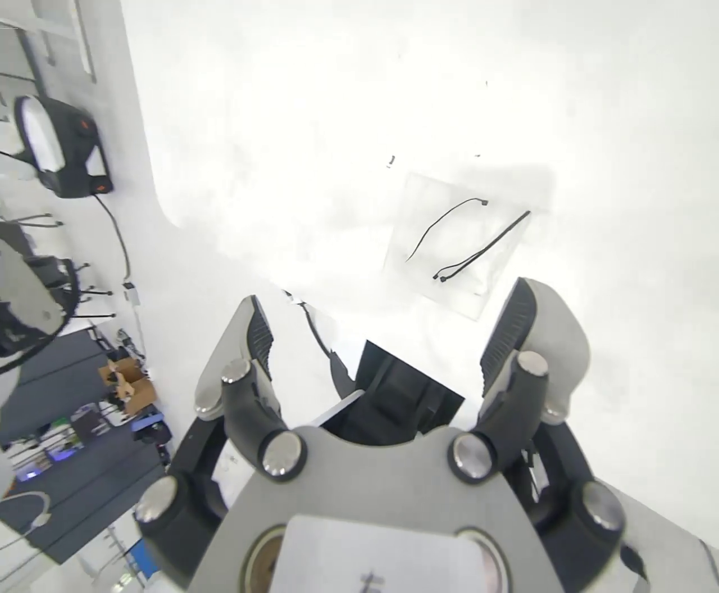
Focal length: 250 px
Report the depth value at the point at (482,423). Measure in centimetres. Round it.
6 cm
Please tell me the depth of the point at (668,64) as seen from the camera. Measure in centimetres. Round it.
14 cm
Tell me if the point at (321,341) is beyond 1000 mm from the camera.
yes
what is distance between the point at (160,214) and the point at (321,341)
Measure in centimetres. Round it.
162 cm
